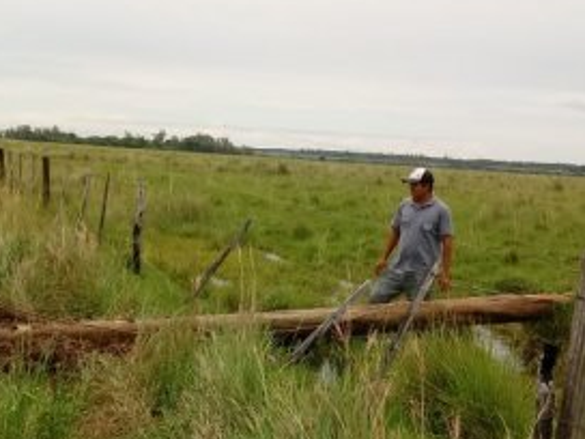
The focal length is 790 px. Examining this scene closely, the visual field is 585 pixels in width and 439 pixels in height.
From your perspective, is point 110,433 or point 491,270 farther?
point 491,270

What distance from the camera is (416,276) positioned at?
775cm

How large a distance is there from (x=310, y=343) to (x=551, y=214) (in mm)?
18465

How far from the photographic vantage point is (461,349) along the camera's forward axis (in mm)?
5985

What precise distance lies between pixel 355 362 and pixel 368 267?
28.0 ft

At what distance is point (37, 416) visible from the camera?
4.49 meters

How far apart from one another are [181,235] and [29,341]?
11.1m

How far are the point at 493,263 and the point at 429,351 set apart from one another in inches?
350

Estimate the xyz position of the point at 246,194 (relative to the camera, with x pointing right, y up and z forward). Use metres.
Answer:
(-1.61, 0.82, 27.75)

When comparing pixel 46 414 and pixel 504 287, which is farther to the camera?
pixel 504 287

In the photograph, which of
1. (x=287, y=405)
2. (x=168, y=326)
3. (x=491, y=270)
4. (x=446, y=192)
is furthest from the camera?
(x=446, y=192)

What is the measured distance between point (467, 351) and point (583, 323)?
2.29 m

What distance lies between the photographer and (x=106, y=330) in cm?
632

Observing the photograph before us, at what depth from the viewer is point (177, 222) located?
62.5 ft

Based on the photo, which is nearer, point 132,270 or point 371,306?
point 371,306

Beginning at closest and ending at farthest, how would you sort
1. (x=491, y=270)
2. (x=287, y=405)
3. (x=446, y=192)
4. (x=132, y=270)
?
(x=287, y=405) < (x=132, y=270) < (x=491, y=270) < (x=446, y=192)

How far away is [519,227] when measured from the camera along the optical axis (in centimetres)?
1984

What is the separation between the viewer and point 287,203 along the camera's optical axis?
84.1ft

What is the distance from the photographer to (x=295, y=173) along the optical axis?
48474mm

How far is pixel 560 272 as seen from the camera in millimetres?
13877

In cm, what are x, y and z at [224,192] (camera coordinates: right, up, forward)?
(-237, 90, 2793)

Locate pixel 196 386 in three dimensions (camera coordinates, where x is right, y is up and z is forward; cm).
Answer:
(-62, -108, 506)

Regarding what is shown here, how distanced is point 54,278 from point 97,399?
3.03 m
